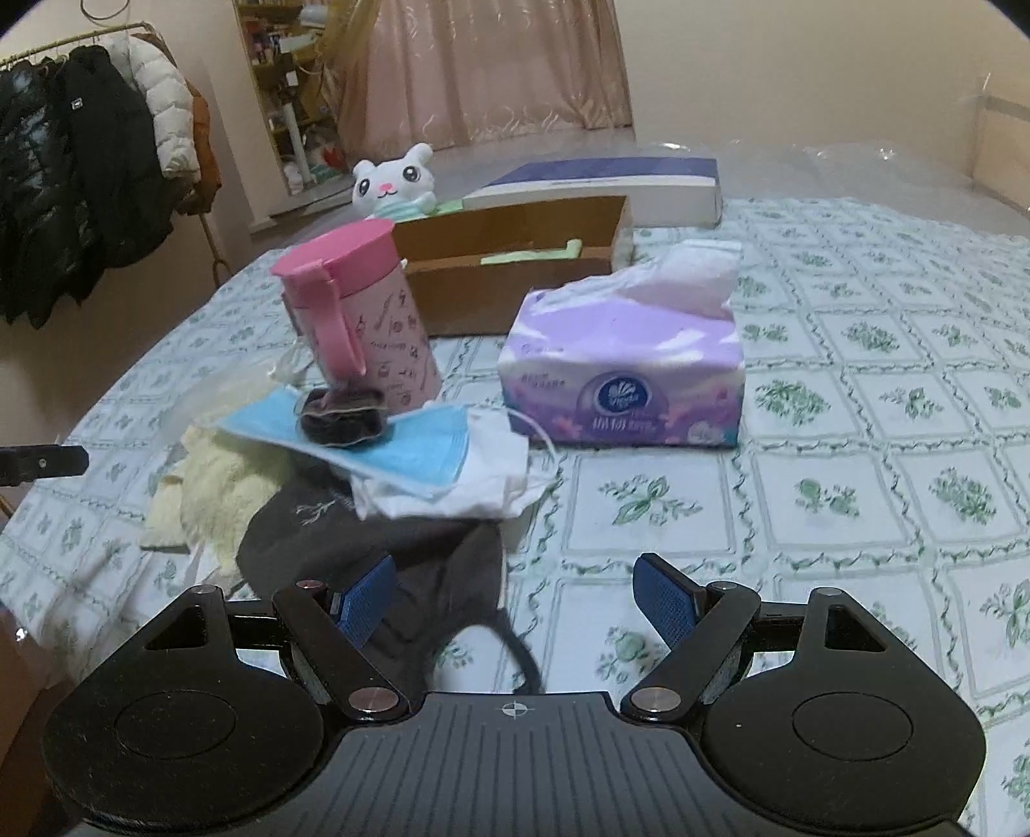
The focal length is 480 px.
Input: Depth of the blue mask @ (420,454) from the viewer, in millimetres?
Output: Estimated at 281 millimetres.
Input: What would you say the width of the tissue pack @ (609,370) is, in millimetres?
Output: About 85 millimetres across.
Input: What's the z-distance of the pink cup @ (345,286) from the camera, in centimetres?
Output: 27.8 centimetres from the camera.
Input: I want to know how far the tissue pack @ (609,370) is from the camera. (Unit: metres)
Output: 0.248 metres from the camera.
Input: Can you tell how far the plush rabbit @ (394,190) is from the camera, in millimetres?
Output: It's about 603 millimetres away.
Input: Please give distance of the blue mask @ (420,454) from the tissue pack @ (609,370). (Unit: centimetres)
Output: I get 12.0 centimetres.
